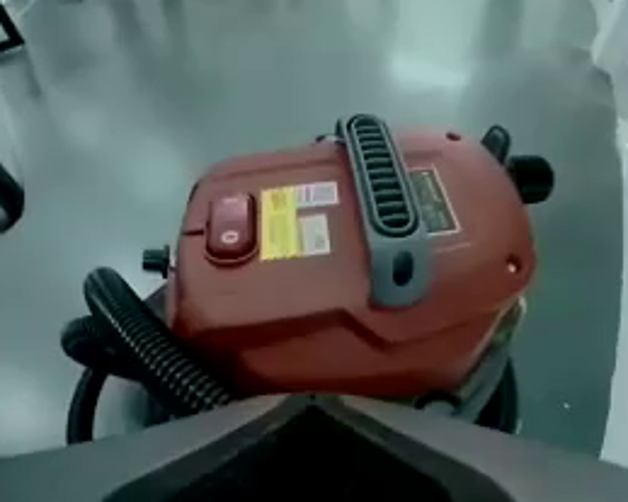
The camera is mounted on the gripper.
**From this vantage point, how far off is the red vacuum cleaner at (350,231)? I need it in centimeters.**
Maybe 24.1 cm.

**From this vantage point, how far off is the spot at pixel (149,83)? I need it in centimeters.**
Maybe 109.2 cm.

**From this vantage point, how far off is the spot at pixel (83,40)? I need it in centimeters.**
Maybe 130.5 cm.

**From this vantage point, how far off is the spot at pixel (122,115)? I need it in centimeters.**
Maybe 99.9 cm.

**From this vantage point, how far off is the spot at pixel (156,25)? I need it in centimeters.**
Maybe 134.3 cm.

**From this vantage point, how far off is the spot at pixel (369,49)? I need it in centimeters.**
Maybe 119.0 cm.

